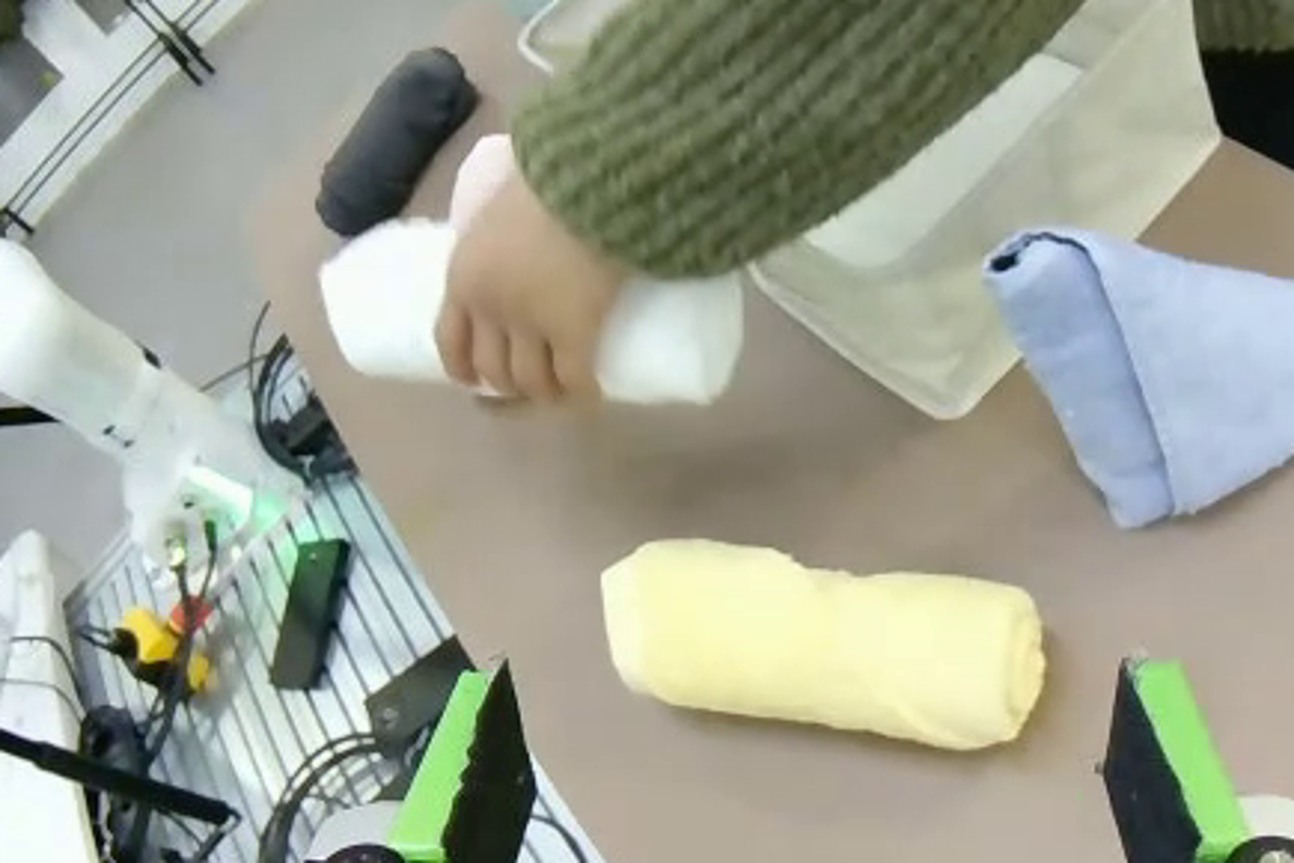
In reality, the yellow roll @ [715, 626] is 0.08m wide.
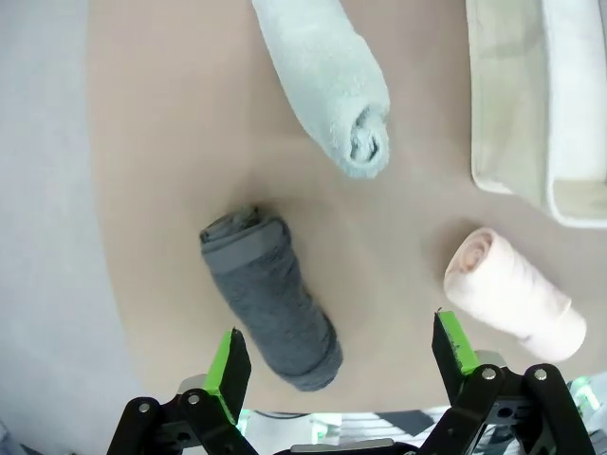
In reality, the dark grey roll @ [249, 256] is 0.07m wide.
